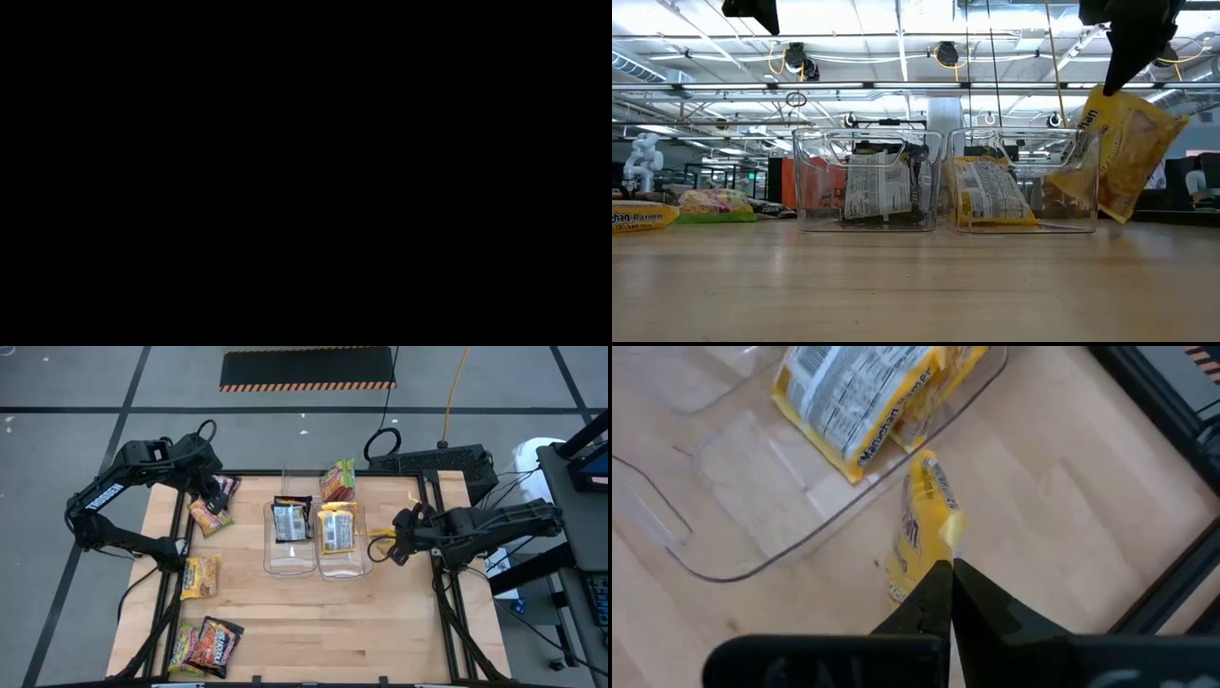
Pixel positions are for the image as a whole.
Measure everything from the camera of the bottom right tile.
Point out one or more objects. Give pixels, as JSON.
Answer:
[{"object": "yellow packet", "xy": [921, 529]}]

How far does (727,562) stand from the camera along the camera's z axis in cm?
26.4

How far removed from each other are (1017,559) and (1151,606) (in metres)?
0.137

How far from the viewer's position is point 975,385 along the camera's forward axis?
1.078ft

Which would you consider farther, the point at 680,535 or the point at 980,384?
the point at 980,384

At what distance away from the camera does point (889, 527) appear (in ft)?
0.948

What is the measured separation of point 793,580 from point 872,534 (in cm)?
8.0

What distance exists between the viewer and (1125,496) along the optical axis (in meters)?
0.327

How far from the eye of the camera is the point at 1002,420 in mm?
325

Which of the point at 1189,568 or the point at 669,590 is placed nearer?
the point at 669,590

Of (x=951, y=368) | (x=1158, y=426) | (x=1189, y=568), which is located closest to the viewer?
(x=951, y=368)

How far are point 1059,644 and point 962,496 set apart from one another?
0.887ft

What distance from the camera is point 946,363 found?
22.7 cm

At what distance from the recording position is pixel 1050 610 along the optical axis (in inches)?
11.59

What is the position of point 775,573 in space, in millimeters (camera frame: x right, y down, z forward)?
(-125, 47, 268)

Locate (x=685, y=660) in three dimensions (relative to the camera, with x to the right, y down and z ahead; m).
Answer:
(-0.188, 0.115, 0.246)

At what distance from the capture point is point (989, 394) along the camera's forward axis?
1.079 ft

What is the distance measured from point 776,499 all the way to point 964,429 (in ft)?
0.647
